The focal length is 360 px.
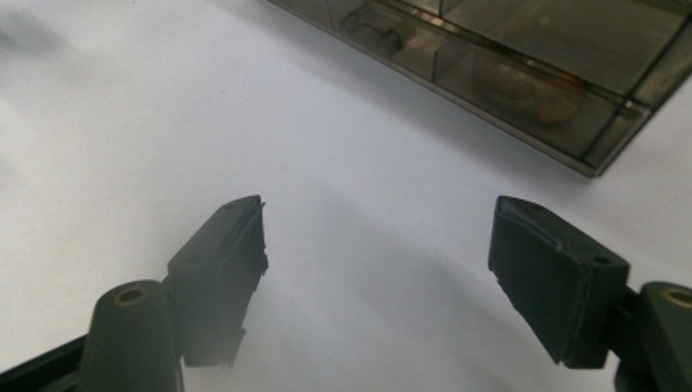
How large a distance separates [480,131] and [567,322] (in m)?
0.103

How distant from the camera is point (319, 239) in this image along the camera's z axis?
14.2cm

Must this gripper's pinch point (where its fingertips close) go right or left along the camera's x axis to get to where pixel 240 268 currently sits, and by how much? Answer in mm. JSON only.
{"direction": "left", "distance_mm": 32}

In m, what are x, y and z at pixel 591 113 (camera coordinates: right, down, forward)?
(0.085, -0.028, 0.122)

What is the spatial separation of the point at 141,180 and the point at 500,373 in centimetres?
17.1

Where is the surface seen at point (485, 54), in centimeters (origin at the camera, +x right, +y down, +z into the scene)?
(5.4, -5.5, 13.7)

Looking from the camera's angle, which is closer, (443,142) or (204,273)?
(204,273)

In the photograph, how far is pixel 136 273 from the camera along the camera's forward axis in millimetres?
145

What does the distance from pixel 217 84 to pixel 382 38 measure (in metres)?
0.093

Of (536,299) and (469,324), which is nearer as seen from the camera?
(536,299)

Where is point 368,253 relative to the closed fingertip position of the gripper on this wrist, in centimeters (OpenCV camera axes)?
(0.0, 1.6, 2.3)

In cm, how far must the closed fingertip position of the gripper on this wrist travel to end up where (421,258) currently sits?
3.2

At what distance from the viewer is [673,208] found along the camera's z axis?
128mm

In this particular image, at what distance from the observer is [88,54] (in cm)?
22.9

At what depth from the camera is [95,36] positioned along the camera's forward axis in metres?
0.238

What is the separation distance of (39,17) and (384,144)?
0.941 ft

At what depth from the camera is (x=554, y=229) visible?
0.250ft

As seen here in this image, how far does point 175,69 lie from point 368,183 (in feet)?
0.467

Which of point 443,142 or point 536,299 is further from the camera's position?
point 443,142

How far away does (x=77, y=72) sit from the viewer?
0.221 meters

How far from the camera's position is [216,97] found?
19.1 cm

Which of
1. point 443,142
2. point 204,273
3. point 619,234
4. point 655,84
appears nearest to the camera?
point 204,273

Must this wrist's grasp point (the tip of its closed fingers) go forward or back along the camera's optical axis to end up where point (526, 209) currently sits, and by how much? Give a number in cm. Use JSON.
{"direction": "back", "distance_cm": 2.7}

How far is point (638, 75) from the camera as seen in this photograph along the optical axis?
0.339 ft

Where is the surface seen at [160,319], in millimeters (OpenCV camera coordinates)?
(-29, 19, 55)

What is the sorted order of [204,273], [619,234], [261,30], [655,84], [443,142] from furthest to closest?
1. [261,30]
2. [443,142]
3. [619,234]
4. [655,84]
5. [204,273]

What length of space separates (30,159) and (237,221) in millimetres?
183
